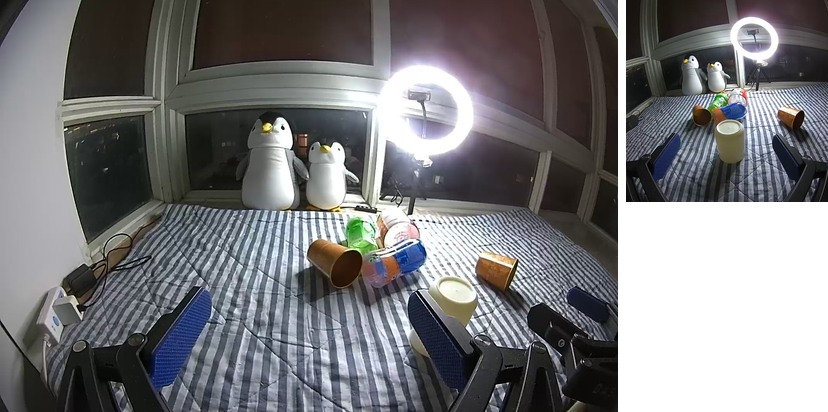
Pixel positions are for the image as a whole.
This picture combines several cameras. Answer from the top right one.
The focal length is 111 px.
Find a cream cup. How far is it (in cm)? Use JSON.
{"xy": [730, 141], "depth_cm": 22.9}
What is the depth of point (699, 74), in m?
0.712
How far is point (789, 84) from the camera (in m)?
0.724
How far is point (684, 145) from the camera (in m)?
0.332
